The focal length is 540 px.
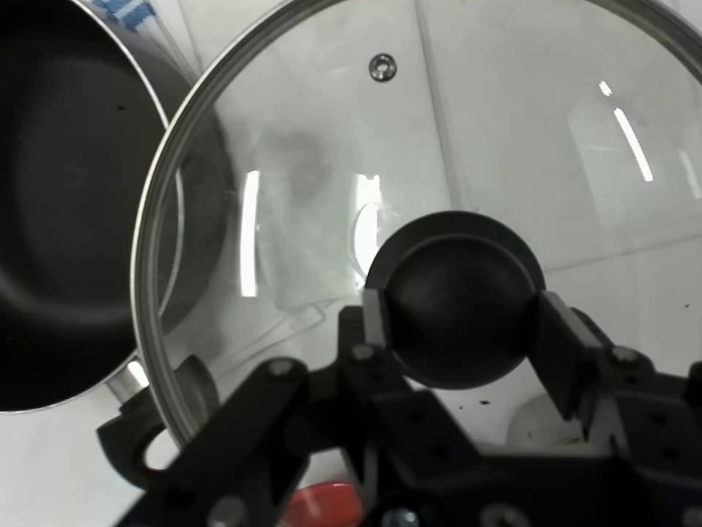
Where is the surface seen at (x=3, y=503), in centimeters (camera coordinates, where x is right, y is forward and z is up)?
(-29.7, 46.3, -20.5)

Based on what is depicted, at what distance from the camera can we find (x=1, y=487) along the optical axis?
460mm

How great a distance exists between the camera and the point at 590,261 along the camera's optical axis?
1.160ft

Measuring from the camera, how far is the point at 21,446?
0.451m

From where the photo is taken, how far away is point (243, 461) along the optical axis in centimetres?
9.0

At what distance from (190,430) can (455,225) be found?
14.1 centimetres

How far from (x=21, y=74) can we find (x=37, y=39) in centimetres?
2.9

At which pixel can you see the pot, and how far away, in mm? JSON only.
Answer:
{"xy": [35, 183], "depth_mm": 402}

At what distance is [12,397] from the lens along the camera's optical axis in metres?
0.331

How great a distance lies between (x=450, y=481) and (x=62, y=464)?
468 mm

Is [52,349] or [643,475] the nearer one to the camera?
[643,475]

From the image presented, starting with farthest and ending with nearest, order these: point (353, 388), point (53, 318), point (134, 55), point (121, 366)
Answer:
1. point (53, 318)
2. point (121, 366)
3. point (134, 55)
4. point (353, 388)

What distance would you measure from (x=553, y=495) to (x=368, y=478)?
0.038m

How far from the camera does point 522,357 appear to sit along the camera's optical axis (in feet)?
0.535

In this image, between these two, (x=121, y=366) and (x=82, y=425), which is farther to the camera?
(x=82, y=425)

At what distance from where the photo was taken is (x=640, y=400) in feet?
0.332

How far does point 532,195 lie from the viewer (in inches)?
13.72

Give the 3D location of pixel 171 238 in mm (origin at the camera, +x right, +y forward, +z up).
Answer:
(-76, 228, 10)
